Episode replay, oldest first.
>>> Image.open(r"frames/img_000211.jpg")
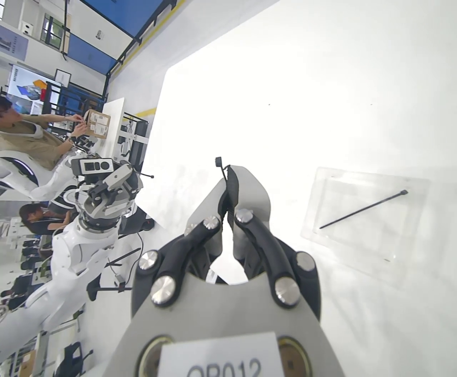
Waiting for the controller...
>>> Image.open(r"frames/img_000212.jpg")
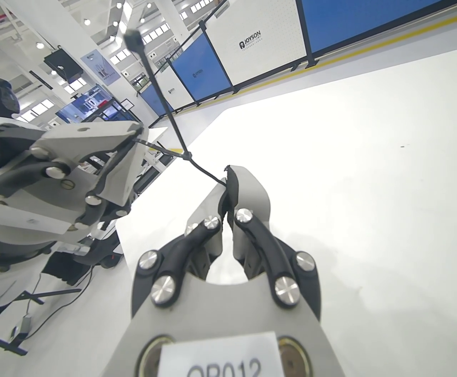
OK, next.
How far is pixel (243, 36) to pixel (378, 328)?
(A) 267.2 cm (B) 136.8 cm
A
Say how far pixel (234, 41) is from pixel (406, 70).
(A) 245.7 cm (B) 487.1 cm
A
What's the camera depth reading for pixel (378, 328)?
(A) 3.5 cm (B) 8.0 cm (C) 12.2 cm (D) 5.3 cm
C
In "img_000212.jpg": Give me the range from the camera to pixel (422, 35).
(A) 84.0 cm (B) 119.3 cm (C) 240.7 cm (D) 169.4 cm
B
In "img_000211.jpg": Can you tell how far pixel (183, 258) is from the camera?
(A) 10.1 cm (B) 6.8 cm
B
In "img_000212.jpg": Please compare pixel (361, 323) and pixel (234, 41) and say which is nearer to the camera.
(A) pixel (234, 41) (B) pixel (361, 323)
B
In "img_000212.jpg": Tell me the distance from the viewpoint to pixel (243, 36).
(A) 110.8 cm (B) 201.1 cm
B
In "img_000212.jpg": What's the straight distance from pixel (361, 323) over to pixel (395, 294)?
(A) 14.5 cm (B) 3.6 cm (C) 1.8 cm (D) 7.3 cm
B
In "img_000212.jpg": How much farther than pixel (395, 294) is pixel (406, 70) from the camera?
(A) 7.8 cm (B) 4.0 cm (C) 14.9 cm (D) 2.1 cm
C
